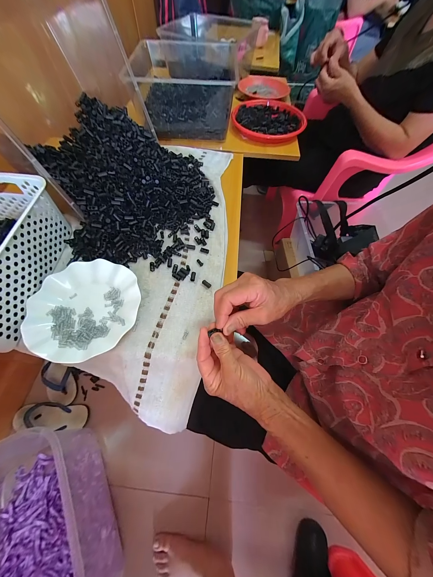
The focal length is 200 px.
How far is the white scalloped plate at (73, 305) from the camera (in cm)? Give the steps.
Endpoints: (25, 308), (139, 308)
Real span ≈ 20.2 cm
Span in the image = 139 − 25 = 114 px
Distance from the camera = focal length × real span / span in the image = 200 × 20.2 / 114 = 35.4 cm
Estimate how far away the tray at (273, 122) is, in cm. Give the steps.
Endpoints: (232, 122), (306, 122)
Real span ≈ 25.1 cm
Span in the image = 306 − 232 = 74 px
Distance from the camera = focal length × real span / span in the image = 200 × 25.1 / 74 = 67.8 cm
